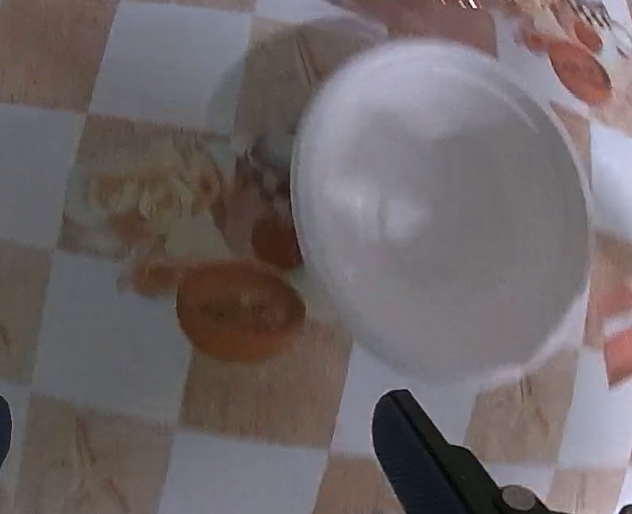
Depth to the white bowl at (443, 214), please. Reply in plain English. Looks like 220 millimeters.
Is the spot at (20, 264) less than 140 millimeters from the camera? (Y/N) N.
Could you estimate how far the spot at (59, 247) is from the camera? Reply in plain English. About 184 millimeters from the camera.
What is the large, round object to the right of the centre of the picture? A white bowl
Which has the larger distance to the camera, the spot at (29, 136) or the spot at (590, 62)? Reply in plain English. The spot at (590, 62) is the more distant one.
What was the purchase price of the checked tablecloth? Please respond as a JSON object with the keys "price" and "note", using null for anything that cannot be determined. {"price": null, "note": "The purchase price cannot be determined from the photograph."}
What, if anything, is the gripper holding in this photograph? The gripper does not appear to be holding anything.
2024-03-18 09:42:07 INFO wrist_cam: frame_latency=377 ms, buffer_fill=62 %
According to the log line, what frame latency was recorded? The recorded frame latency was 377 ms.
